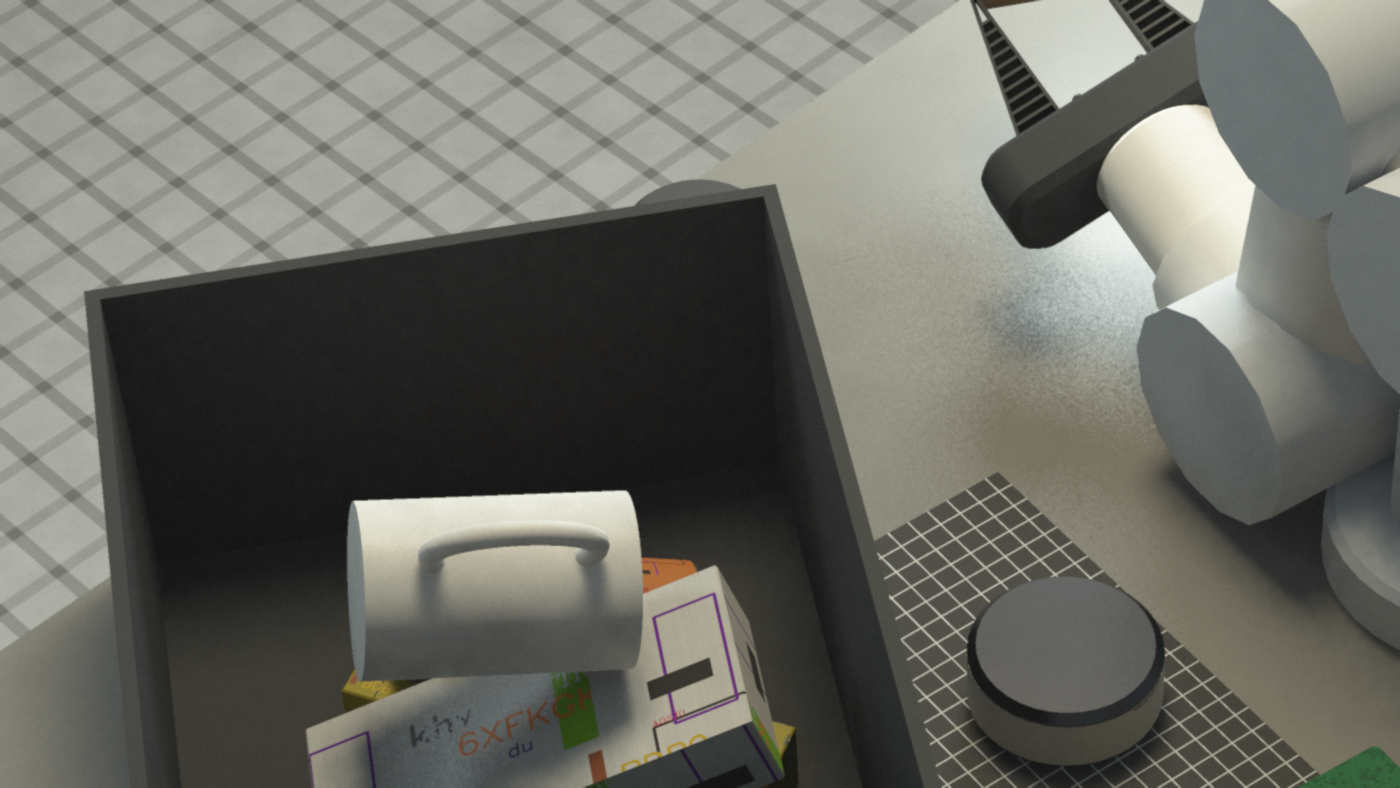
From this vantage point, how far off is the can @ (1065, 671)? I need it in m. 1.73 meters.
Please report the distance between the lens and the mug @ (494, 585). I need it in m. 1.62 meters.
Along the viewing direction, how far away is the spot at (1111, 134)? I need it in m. 1.87 meters.
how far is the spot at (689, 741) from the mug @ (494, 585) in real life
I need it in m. 0.10 meters.
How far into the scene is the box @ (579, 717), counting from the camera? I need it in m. 1.67 meters.
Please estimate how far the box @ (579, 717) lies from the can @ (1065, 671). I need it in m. 0.21 meters.
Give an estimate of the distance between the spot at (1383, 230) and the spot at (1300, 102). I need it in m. 0.06 meters.
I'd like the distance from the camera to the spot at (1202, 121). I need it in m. 1.86 meters.
